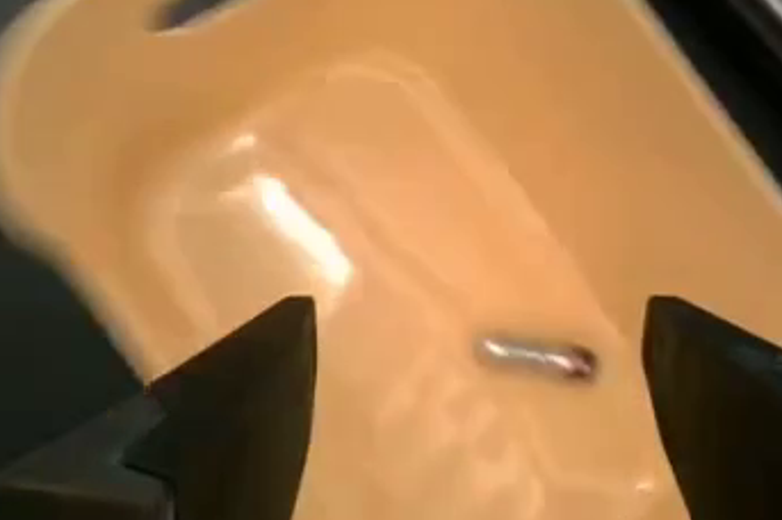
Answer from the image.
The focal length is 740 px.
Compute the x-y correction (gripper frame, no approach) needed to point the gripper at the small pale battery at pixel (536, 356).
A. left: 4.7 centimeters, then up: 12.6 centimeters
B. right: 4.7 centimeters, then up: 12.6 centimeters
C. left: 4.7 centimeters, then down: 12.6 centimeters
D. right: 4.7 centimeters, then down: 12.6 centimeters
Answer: D.
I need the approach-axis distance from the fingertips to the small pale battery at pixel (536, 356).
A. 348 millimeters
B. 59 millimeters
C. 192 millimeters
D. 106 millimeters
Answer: C.
